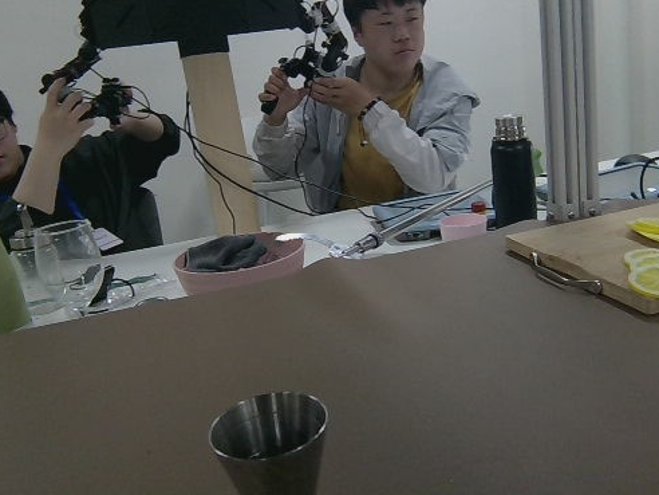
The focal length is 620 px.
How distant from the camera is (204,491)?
0.399 m

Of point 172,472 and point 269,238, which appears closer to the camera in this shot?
point 172,472

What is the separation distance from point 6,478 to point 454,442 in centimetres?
31.0

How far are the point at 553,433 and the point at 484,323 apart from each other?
6.81 inches

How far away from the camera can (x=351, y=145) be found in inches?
63.21

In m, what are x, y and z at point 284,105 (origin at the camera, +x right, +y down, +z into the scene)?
(-0.103, -0.328, 1.432)

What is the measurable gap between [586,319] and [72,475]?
426 millimetres

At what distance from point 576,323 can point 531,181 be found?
0.534 metres

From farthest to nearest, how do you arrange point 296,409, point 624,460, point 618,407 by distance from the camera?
point 618,407
point 624,460
point 296,409

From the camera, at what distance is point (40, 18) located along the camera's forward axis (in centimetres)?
233.1

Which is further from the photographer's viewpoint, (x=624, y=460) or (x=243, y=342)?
(x=243, y=342)

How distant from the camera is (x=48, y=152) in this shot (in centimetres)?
126.1

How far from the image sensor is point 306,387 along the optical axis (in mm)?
505

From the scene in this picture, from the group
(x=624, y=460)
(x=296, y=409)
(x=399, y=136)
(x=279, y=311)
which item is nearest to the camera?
(x=296, y=409)

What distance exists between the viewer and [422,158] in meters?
1.453

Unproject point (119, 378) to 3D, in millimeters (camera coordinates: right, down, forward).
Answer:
(-186, 116, 563)

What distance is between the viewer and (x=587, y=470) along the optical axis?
366 mm

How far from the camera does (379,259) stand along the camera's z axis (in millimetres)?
772

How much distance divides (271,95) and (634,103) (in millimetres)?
1944

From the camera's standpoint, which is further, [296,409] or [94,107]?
[94,107]

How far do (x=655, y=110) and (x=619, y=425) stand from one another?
8.446 feet

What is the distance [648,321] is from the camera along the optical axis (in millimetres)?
528

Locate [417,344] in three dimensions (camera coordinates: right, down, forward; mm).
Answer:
(77, 84, 546)
